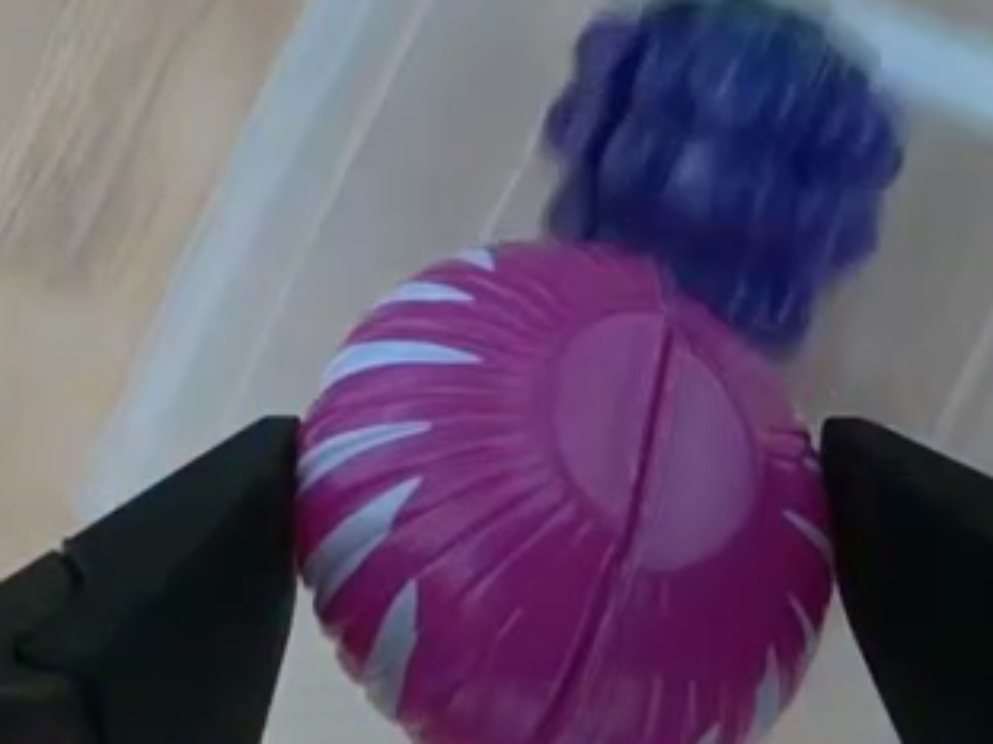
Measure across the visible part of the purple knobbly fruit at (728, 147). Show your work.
Real span ≈ 4.8 cm
Endpoints: (572, 63), (875, 227)
Span in the image = √((875 − 572)² + (227 − 63)²) = 345 px
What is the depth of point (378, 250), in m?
0.187
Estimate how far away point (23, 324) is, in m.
0.204
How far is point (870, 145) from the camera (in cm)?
13.4
